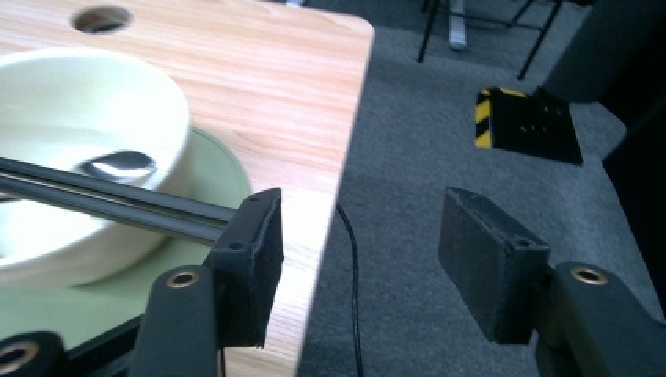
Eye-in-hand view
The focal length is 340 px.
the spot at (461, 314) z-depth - 87 centimetres
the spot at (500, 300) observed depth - 7 centimetres
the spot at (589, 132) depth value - 130 centimetres
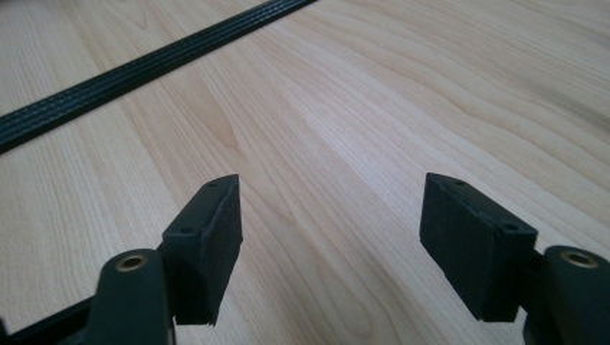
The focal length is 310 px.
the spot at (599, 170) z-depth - 14 centimetres
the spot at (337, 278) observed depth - 12 centimetres
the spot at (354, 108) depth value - 17 centimetres
